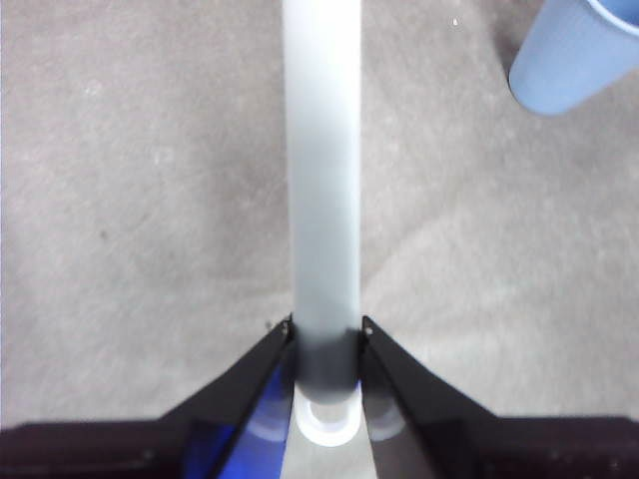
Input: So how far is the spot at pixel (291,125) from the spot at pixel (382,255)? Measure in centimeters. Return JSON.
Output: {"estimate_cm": 21.0}
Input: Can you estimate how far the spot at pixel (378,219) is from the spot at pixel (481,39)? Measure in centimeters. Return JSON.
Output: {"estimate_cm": 17.8}
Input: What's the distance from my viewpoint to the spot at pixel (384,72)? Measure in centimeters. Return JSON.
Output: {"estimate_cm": 35.0}
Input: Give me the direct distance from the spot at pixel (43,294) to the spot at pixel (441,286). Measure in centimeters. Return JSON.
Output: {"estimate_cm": 25.6}
